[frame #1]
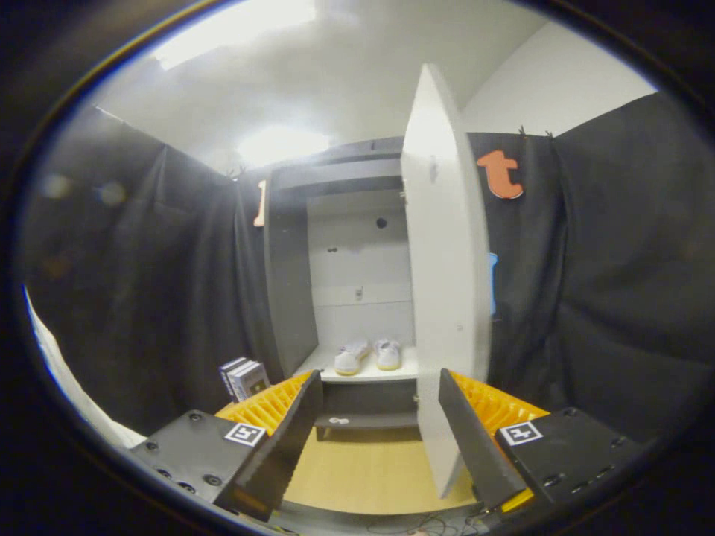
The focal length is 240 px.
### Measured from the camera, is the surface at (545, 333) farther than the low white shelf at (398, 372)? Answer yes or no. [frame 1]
Yes.

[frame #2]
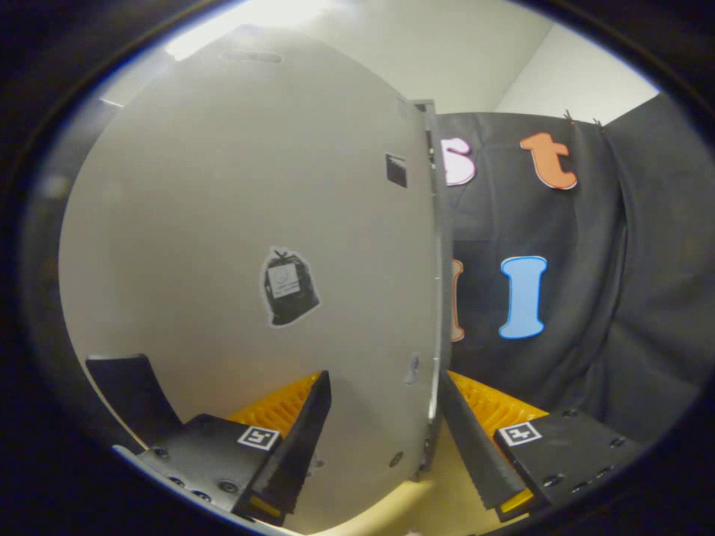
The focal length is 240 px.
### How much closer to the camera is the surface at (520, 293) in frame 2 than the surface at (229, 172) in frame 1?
0.636 meters.

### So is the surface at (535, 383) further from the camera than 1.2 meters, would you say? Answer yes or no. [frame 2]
No.

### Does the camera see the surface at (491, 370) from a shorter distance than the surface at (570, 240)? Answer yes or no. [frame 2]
No.

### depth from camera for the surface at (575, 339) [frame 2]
Roughly 0.531 meters.

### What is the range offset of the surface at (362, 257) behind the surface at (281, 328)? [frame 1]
Roughly 0.257 meters.

